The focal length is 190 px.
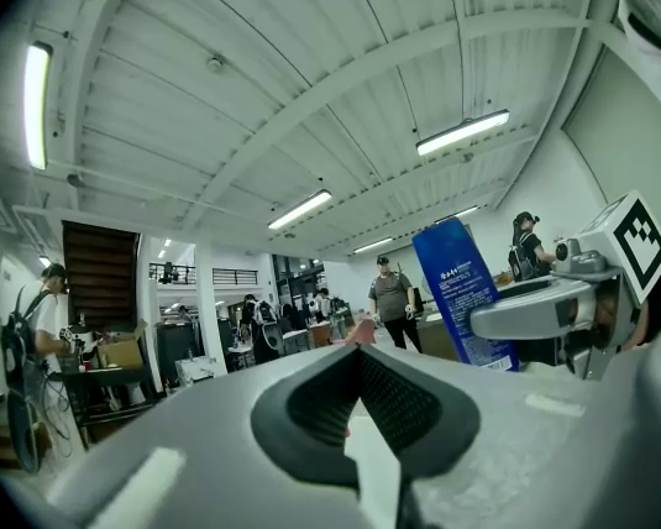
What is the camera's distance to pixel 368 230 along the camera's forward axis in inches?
183.67

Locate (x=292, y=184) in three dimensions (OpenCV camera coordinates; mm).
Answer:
(-542, -1079, 2412)

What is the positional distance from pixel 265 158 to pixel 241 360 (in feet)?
10.296

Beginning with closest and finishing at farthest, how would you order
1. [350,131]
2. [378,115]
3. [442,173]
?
[378,115]
[350,131]
[442,173]

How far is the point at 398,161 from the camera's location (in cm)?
224.0

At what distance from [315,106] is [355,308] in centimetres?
428.4

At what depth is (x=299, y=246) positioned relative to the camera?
4.694 metres

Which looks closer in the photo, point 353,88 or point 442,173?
point 353,88

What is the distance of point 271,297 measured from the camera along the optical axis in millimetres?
5213

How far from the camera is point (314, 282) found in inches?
193.44

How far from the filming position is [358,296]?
185.66 inches

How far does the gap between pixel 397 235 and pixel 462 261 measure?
4.575 m

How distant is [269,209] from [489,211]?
5270 mm

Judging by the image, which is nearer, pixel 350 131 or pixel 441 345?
pixel 441 345

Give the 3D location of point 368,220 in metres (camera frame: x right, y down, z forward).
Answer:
(0.860, -0.998, 4.076)

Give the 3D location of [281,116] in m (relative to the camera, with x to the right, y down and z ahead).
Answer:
(-0.467, -1.266, 1.336)

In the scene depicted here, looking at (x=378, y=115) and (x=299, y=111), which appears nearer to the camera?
(x=299, y=111)

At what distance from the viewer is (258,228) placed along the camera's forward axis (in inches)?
136.20

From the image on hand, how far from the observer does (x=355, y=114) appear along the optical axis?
1.471 metres

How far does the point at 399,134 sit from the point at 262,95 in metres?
1.509

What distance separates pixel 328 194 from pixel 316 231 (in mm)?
1803

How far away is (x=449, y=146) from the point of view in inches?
78.23

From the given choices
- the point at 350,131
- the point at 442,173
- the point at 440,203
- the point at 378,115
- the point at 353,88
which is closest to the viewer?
the point at 353,88
